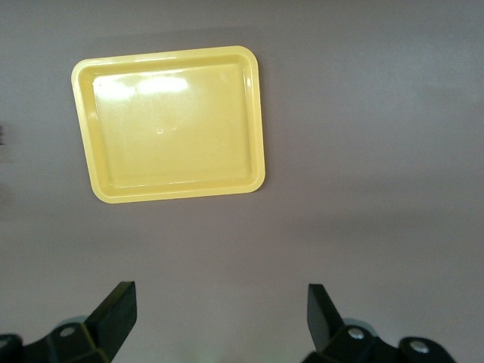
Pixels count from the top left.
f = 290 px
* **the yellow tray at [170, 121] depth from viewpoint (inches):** 22.1
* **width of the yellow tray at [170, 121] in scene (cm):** 33.2
